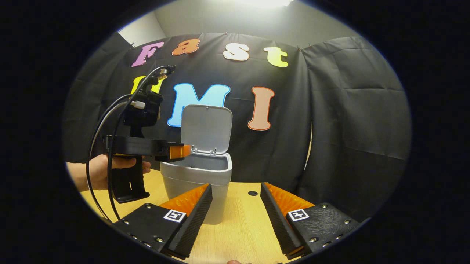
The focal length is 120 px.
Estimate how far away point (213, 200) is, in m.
0.277
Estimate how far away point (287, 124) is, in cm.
70.1
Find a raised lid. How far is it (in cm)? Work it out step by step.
Position in the image: (207, 126)
Edge pixels: (181, 126), (231, 132)
Apparent span = sqrt((231 - 181)^2 + (132 - 126)^2) = 50 px
Real span: about 19.1 cm
Distance from the camera = focal length * real span / apparent span = 120 * 19.1 / 50 = 45.8 cm
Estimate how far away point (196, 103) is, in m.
0.586
